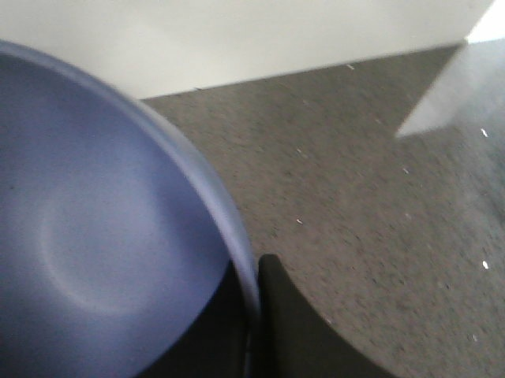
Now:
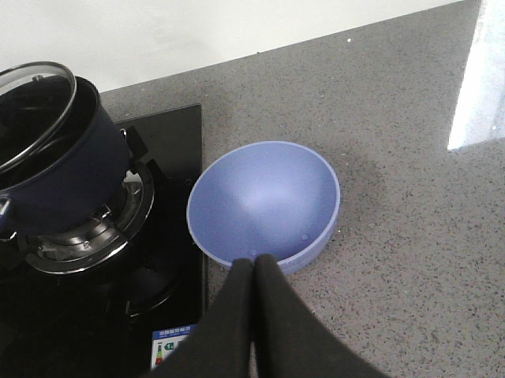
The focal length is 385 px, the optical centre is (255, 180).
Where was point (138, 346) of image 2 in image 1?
out of view
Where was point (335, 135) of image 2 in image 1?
[312, 251]
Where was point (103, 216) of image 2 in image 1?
out of view
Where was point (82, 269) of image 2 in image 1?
out of view
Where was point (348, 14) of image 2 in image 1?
[311, 45]
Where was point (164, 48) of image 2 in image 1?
hidden
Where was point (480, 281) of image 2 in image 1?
out of view
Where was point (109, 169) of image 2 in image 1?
out of view
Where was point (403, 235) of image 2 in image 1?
out of view
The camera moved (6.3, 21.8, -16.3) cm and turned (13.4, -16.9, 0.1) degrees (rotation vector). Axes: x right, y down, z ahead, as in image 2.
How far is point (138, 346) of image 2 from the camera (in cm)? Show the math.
Same point in image 1: out of view, so can't triangulate
Depth by eye ≈ 37.2 cm
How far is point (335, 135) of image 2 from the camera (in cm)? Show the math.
Same point in image 1: (312, 251)
Lens distortion: small
With the camera's turn undone = (312, 251) rotated by (-13.4, 16.9, -0.1) degrees = (448, 363)
Disparity in y = 363 − 135 = 228 px
Pixels from centre = 363 − 180 = 183 px
Depth = (focal length × move down − pixels from centre × move ahead) ÷ disparity = (385 × 21.8 − 183 × (-16.3)) ÷ 228 = (8393 − (-2982.9)) ÷ 228 = 11375.9 ÷ 228 = 49.9 cm
